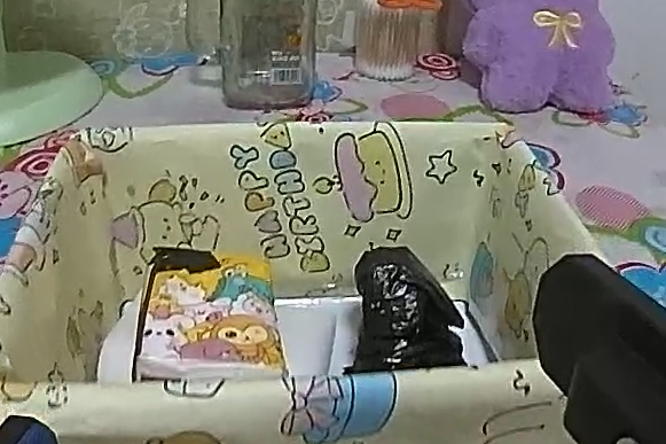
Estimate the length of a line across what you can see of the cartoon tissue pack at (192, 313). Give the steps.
Actual size ≈ 4.8 cm
Edge pixels: (139, 315), (275, 311)
Apparent size = √((275 - 139)² + (315 - 311)²) = 136 px
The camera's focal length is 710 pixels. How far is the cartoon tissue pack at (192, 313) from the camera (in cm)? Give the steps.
Distance from the camera = focal length · actual size / apparent size = 710 · 4.8 / 136 = 25.1 cm
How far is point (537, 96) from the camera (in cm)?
56.0
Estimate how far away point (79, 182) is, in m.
0.271
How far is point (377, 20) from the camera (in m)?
0.587
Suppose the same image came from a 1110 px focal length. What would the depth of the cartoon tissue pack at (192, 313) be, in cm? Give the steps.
Distance from the camera = focal length · actual size / apparent size = 1110 · 4.8 / 136 = 39.2 cm
